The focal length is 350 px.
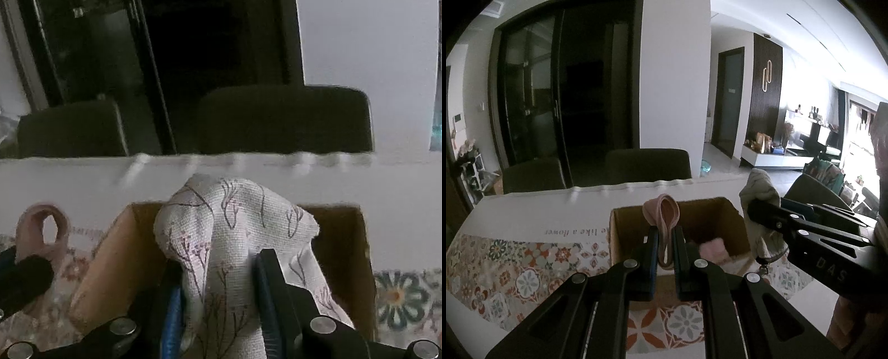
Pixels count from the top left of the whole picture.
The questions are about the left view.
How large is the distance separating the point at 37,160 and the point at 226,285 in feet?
2.993

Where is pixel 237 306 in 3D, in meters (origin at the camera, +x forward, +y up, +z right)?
(0.108, -0.041, 0.005)

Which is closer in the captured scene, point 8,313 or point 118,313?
point 8,313

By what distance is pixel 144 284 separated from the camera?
1.226 ft

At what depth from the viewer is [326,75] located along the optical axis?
1.358 meters

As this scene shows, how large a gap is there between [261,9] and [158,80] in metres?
0.636

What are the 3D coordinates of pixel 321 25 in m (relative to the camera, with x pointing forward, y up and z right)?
(1.241, 0.614, 0.401)

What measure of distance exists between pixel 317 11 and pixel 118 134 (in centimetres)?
92.8

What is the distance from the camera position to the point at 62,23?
162.1cm

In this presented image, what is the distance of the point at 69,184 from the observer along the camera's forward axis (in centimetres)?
72.0

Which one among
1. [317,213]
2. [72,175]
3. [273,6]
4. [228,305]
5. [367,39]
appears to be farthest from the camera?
[273,6]

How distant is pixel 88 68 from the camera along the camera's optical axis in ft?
5.764

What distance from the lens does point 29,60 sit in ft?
5.685

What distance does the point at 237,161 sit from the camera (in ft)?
2.253

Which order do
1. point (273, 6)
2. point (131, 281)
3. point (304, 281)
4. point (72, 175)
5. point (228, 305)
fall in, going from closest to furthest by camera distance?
point (228, 305) < point (304, 281) < point (131, 281) < point (72, 175) < point (273, 6)

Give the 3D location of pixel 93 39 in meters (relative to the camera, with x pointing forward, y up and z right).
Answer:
(1.641, 0.743, -0.680)

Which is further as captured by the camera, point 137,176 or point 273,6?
point 273,6

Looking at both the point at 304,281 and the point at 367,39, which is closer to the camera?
the point at 304,281

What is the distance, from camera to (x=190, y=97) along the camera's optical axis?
1.748m

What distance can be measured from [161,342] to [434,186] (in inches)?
22.90

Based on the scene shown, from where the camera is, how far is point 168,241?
10.4 centimetres

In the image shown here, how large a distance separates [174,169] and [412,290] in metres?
0.499

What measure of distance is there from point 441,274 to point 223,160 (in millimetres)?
458
